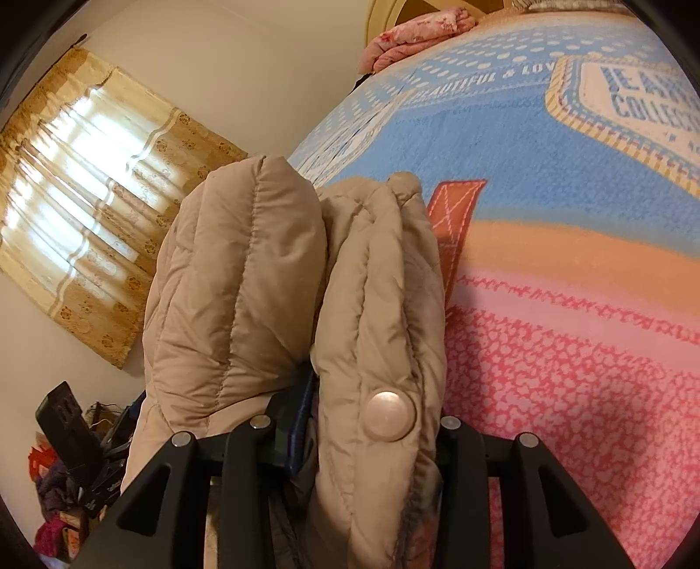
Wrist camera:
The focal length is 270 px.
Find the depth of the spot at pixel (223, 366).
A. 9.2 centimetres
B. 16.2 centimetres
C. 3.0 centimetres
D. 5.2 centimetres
A
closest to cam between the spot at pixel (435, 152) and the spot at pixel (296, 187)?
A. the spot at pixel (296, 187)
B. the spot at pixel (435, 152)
A
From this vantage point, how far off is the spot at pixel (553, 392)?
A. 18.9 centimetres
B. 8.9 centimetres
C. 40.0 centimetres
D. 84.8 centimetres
B
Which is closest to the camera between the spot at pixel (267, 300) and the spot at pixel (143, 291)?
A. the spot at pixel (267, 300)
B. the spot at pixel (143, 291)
A
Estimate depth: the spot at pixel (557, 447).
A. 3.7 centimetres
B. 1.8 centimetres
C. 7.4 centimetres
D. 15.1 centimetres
C
